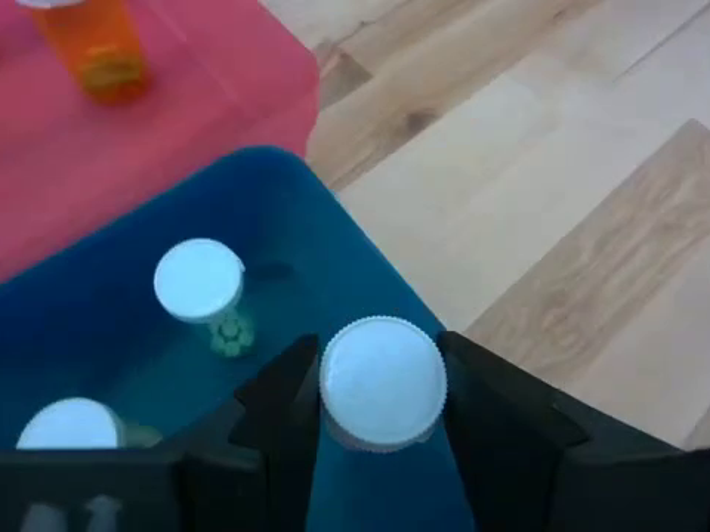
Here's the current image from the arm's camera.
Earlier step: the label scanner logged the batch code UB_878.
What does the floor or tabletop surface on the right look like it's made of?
It seems to be made of wood or wood-look planks.

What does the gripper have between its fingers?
A white-capped bottle

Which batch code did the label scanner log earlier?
The label scanner logged batch code UB_878.

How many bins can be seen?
Two bins

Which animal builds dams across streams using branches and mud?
Beavers build dams across streams using branches and mud.

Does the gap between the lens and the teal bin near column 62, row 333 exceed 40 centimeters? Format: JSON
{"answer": false}

